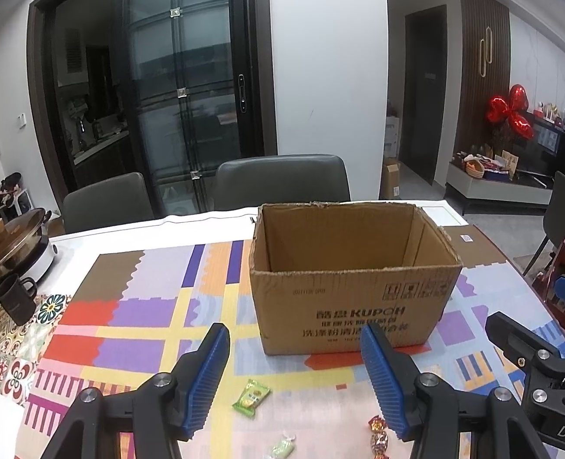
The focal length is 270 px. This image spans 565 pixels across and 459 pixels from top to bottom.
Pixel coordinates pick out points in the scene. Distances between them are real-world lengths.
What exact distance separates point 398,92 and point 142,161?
330.1 centimetres

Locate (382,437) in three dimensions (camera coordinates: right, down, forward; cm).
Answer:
(10.7, 22.1, 20.8)

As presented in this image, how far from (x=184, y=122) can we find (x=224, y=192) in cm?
93.3

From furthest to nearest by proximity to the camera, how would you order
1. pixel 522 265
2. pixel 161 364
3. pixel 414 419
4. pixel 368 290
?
pixel 522 265
pixel 161 364
pixel 368 290
pixel 414 419

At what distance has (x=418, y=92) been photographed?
278.8cm

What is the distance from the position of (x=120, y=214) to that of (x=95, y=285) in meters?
0.363

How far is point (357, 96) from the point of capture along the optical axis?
1.257m

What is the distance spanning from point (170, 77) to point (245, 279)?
1.338 meters

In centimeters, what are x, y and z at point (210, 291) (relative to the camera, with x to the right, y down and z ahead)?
(-13.0, 10.8, 45.5)

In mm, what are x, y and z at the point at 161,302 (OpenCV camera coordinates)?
(-222, 126, 437)

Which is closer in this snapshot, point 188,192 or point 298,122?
point 298,122

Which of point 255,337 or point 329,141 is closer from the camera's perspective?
point 255,337

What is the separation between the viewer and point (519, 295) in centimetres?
36.8

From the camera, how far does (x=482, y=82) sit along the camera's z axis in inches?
67.91

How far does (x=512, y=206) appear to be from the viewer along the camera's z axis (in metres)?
2.039

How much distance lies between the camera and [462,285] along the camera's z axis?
1.359 feet

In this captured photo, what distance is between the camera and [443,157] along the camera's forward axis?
7.794ft

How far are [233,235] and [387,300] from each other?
41.7 centimetres

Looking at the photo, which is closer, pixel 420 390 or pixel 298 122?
pixel 420 390

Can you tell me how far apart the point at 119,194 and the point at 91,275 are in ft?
1.148

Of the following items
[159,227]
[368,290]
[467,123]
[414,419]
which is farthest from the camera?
[467,123]

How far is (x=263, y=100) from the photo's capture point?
4.125 feet

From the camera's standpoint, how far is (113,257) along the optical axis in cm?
57.6
